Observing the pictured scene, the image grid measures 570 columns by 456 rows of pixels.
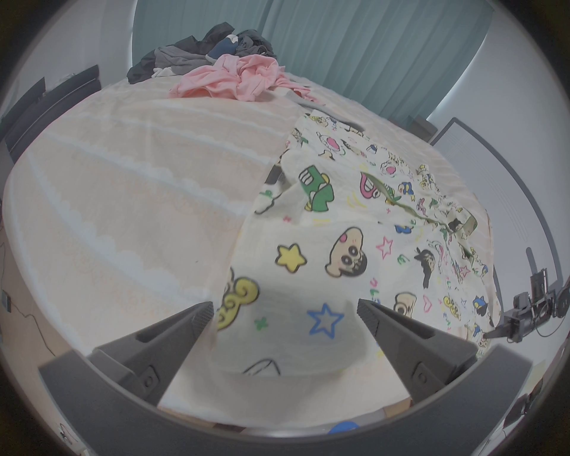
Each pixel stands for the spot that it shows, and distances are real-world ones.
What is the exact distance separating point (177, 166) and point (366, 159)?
0.998 feet

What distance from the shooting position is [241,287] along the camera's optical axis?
0.093 metres

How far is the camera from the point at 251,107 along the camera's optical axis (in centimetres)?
24.5

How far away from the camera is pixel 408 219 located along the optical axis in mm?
180

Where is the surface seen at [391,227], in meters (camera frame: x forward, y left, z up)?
(0.148, -0.118, 0.001)

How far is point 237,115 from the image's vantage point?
213 mm

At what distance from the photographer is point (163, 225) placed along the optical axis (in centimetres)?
9.5

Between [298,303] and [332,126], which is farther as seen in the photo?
[332,126]

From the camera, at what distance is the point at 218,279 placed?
9.1 cm

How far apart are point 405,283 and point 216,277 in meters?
0.187

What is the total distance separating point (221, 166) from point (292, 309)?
0.471 ft

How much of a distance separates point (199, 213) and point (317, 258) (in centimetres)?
10.0

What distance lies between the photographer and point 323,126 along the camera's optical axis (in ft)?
0.919

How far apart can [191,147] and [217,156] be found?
3.5 centimetres

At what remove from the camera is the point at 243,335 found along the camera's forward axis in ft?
0.260

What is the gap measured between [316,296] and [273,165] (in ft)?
0.460

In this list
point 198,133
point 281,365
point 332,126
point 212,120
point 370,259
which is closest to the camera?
point 281,365

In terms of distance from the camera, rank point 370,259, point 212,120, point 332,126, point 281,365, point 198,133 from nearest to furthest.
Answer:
point 281,365 < point 370,259 < point 198,133 < point 212,120 < point 332,126

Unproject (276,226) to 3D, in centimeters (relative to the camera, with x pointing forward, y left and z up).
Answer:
(12.5, 0.7, 0.2)

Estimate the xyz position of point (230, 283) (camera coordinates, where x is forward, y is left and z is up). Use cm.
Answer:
(9.2, 3.4, -3.6)

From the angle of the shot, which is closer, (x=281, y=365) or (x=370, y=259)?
(x=281, y=365)

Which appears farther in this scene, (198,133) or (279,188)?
(198,133)

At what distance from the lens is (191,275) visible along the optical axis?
3.41 inches
